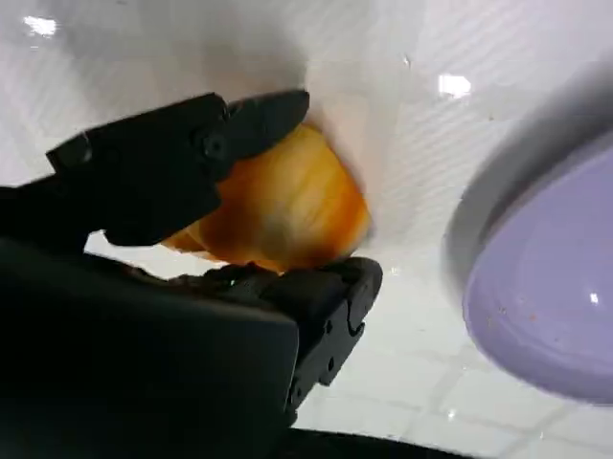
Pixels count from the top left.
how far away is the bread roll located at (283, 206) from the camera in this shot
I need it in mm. 131 mm, roughly.
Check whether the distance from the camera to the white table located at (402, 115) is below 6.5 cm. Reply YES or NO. NO.
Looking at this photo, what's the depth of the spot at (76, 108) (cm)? Estimated at 17.1 cm.
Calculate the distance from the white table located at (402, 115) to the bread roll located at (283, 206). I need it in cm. 5.9 cm
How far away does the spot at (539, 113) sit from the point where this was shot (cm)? Approximately 13.2 cm.
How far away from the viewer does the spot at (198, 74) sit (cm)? Depth: 14.7 cm.
